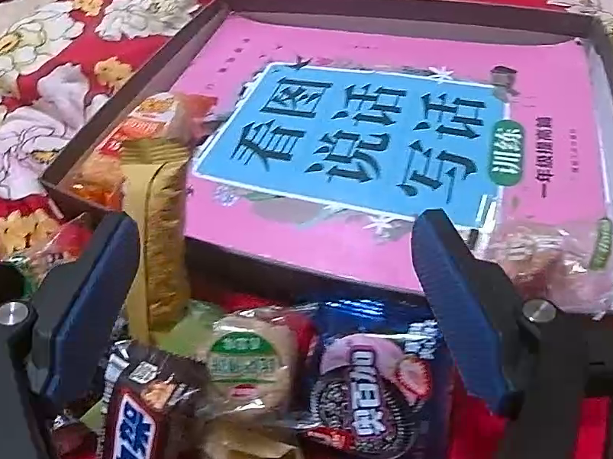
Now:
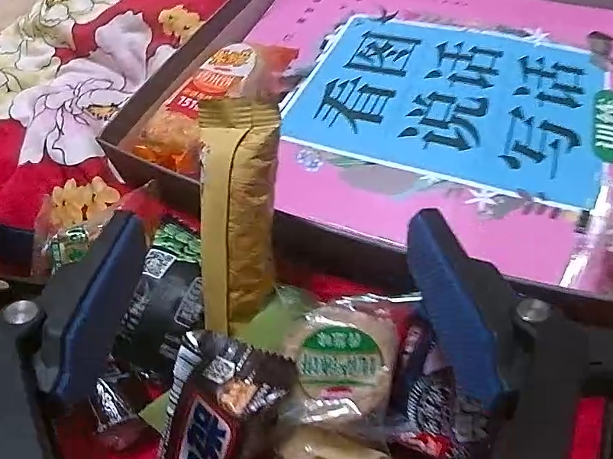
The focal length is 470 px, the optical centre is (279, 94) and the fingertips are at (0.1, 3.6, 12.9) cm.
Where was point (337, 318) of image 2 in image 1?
[240, 325]
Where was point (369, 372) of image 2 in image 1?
[269, 371]
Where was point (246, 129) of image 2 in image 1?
[160, 165]
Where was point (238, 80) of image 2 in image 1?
[162, 125]
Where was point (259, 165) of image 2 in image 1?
[171, 194]
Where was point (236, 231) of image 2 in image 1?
[153, 251]
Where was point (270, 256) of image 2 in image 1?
[184, 275]
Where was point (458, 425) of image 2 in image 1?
[357, 420]
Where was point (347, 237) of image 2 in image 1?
[254, 260]
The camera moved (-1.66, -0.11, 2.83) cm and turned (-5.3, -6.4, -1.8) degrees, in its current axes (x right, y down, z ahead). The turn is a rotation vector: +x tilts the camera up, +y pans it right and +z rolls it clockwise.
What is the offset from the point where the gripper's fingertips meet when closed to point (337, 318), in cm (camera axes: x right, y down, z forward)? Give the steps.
Match in image 1: (240, 325)
Lens distortion: too large to triangulate
Depth ~ 13.0 cm
Right of the camera ~ 1.8 cm
Down from the camera ~ 6.8 cm
Offset = (right, down, depth) - fingertips = (1.8, 6.8, 13.0) - (0.1, 3.6, 12.9) = (1.7, 3.2, 0.1) cm
Between the fingers? no
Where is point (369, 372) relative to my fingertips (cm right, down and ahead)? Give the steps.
Match in image 1: (269, 371)
Lens distortion: too large to triangulate
Depth ~ 11.7 cm
Right of the camera ~ 2.6 cm
Down from the camera ~ 8.1 cm
Offset = (right, down, depth) - fingertips = (2.6, 8.1, 11.7) - (0.1, 3.6, 12.9) = (2.5, 4.5, -1.2) cm
Between the fingers? no
